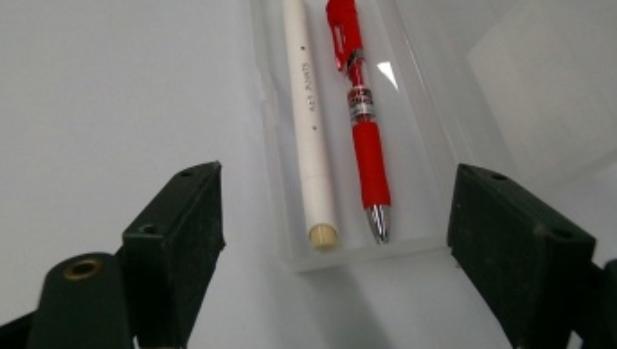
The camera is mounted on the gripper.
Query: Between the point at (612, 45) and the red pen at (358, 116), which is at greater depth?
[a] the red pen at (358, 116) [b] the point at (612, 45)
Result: a
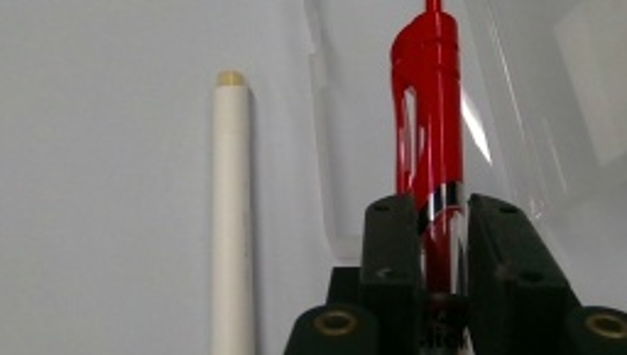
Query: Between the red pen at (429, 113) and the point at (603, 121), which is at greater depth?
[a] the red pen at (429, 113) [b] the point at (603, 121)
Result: b
